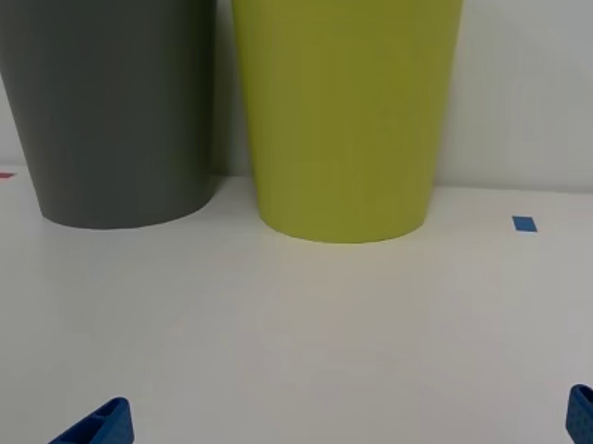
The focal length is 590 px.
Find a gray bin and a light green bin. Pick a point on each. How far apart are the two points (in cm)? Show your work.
Gray bin: pixel (105, 82), depth ≈ 44.8 cm
Light green bin: pixel (347, 88), depth ≈ 43.3 cm
Offset across the image ≈ 18.6 cm
Depth offset = 44.8 − 43.3 = 1.5 cm
Total distance = √(offset across the image² + depth offset²) = √(18.6² + 1.5²) = 18.7 cm
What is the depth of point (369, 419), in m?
0.29
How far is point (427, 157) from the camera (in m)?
0.50
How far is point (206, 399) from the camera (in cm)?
30.0
